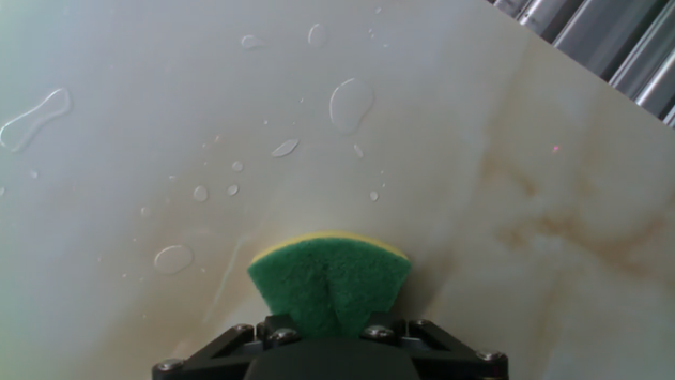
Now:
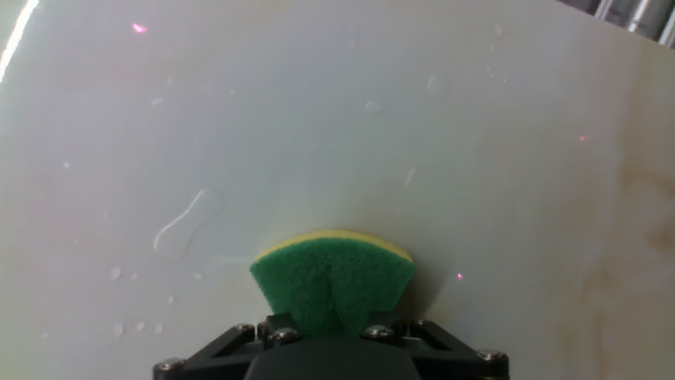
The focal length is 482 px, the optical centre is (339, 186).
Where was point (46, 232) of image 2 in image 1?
out of view
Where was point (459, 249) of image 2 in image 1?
[308, 205]
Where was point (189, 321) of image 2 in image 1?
[16, 219]
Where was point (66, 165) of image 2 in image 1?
out of view
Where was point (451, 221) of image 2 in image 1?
[306, 174]
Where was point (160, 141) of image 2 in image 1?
[24, 30]
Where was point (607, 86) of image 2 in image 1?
[485, 73]
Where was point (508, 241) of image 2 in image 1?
[359, 206]
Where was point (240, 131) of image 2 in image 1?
[106, 36]
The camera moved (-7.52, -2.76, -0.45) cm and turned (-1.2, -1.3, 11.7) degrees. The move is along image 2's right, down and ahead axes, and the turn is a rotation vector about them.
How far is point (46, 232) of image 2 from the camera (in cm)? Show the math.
Match in image 1: out of view, so can't triangulate
Depth: about 25.4 cm
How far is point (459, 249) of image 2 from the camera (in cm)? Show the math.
Match in image 1: (308, 205)
Lens distortion: small
Corrected for the turn = (308, 205) rotated by (1.2, 1.3, -11.7) degrees = (322, 200)
Shift in x = 322 - 459 = -137 px
Pixels from centre = 322 - 339 = -17 px
Depth = (focal length * move right - pixels from centre * move ahead) / shift = (482 * (-7.52) - (-17) * (-0.45)) / (-137) = (-3624.64 - 7.65) / (-137) = -3632.29 / (-137) = 26.5 cm
